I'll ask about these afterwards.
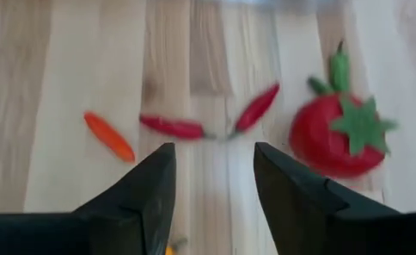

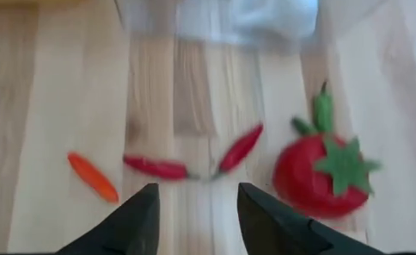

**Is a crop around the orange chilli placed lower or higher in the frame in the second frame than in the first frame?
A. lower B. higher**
A

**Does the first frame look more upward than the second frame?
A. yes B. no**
B

